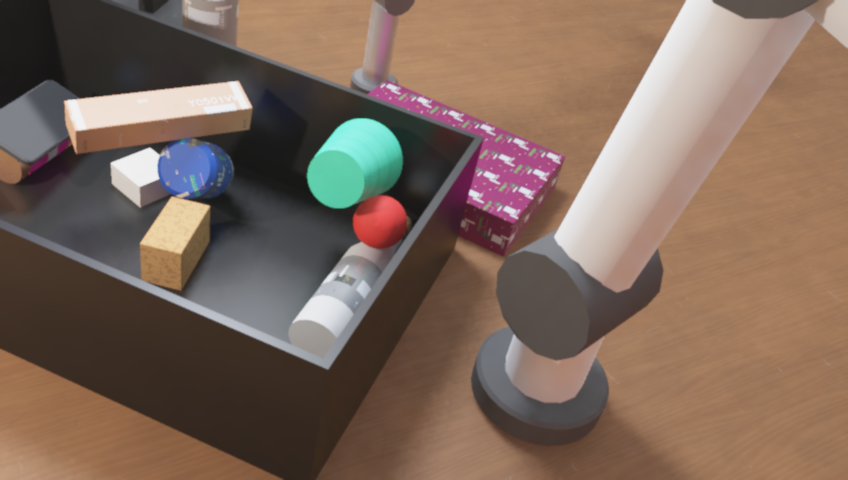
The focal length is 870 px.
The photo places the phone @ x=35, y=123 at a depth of 1026 millimetres.
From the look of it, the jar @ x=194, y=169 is 986 millimetres from the camera.
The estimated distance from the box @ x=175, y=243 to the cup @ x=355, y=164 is 213 millimetres.
